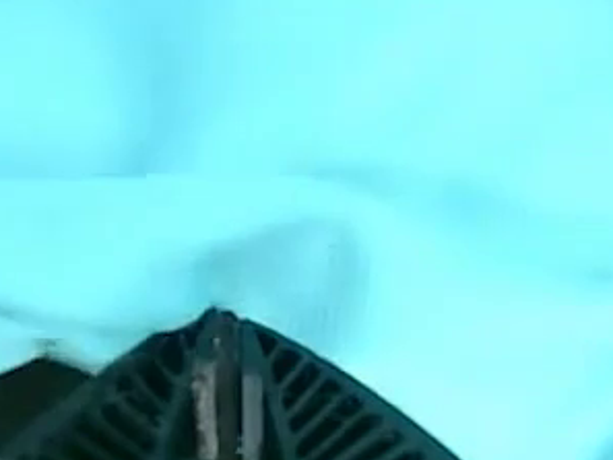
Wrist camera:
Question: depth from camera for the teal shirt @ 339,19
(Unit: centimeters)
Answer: 14.0 centimeters

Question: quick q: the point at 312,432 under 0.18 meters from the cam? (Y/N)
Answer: Y

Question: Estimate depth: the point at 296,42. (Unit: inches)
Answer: 5.5 inches

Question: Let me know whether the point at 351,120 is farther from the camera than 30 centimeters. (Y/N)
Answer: N

